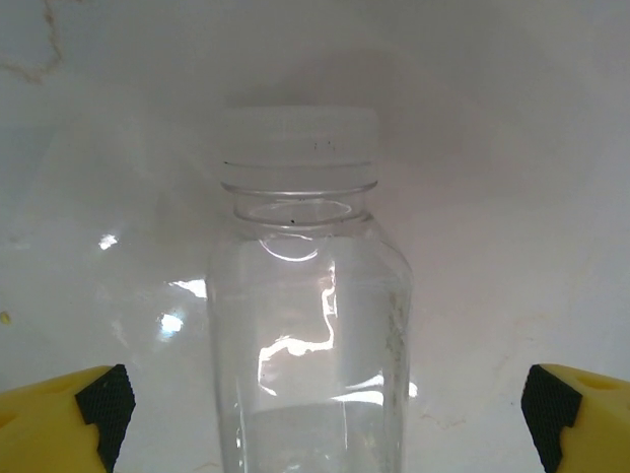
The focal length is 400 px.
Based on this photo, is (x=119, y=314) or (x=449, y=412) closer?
(x=119, y=314)

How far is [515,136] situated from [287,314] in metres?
0.11

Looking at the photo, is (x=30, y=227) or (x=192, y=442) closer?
(x=30, y=227)

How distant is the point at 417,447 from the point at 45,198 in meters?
0.18

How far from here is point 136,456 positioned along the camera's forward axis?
6.51 inches

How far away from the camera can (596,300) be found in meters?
0.17

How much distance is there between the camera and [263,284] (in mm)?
150

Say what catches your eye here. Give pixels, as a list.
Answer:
- unlabelled clear bottle (308, 339)

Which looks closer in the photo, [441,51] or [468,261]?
[441,51]

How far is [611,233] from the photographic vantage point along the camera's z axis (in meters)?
0.16

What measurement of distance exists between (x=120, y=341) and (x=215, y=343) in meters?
0.04

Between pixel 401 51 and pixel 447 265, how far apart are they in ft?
0.26

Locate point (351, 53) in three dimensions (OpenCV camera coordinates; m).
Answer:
(0.012, -0.061, 0.132)

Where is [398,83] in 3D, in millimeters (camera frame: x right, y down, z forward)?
(28, -52, 136)

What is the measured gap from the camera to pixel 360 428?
173 mm

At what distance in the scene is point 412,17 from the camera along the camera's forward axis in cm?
13.1

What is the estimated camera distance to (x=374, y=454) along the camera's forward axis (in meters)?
0.18

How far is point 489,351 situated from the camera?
16.9cm
